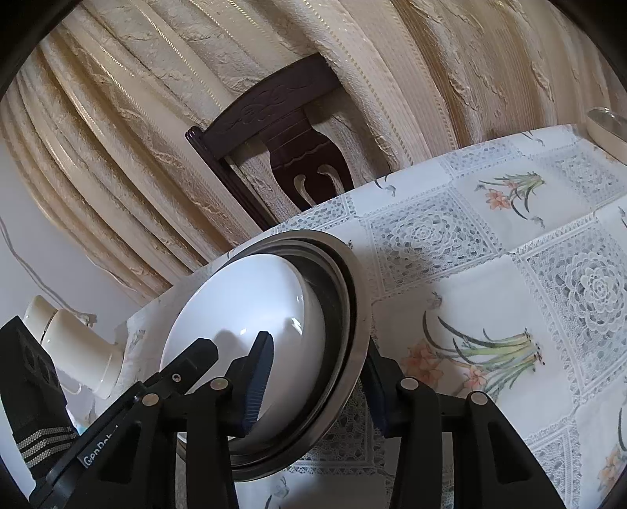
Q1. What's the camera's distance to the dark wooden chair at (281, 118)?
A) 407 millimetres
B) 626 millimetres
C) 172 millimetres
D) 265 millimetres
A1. A)

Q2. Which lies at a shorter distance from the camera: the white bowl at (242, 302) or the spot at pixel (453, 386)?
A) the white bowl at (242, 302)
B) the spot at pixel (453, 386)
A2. B)

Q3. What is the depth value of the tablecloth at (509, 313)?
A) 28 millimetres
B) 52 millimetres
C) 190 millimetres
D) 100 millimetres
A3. D)

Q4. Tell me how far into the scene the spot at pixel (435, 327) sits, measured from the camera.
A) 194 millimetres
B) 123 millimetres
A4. B)

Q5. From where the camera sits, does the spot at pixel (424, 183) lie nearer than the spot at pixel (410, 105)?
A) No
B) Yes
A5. B)

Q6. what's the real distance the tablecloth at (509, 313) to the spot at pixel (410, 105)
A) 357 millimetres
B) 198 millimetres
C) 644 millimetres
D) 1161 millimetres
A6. A)

